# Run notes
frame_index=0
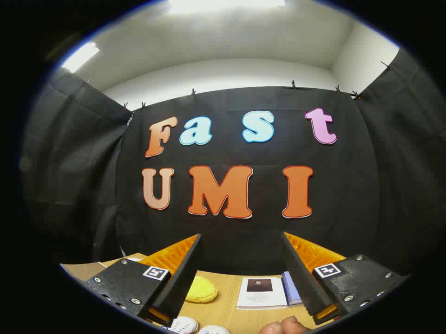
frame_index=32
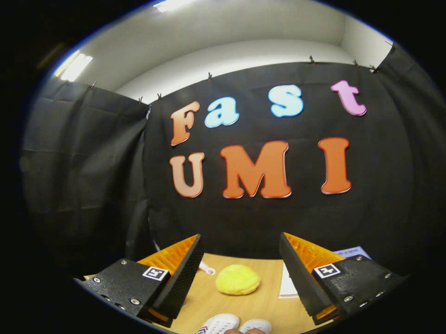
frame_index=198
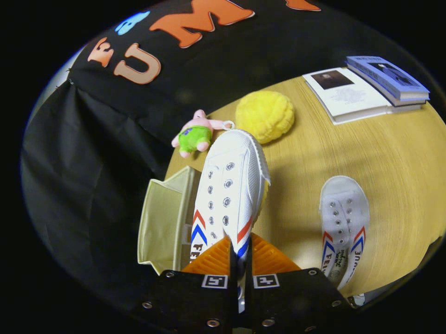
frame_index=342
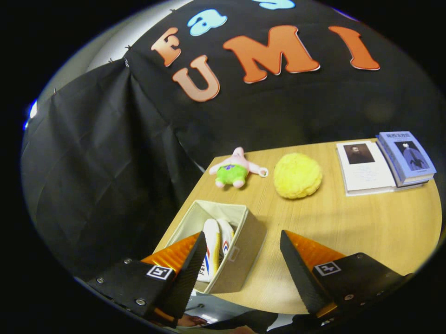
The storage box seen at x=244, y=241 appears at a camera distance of three hundred nineteen millimetres.
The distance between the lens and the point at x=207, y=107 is eight hundred sixty-nine millimetres.
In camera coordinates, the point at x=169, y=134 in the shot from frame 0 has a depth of one thousand fifty-five millimetres.
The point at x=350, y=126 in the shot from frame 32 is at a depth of five hundred fifty millimetres.
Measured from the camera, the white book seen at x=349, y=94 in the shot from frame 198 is two hundred forty-three millimetres away.
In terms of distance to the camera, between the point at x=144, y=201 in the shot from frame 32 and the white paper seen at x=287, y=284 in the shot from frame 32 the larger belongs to the point at x=144, y=201 in the shot from frame 32.
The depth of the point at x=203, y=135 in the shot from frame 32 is nine hundred sixty-eight millimetres.
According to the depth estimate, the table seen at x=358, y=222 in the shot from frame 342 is two hundred seventy-five millimetres from the camera.
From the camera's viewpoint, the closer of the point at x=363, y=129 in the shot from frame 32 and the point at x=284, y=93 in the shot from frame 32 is the point at x=363, y=129 in the shot from frame 32.
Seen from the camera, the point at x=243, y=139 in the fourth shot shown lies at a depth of nine hundred twenty-five millimetres.
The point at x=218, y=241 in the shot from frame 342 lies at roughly four hundred six millimetres from the camera.
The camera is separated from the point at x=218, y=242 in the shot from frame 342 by four hundred four millimetres.
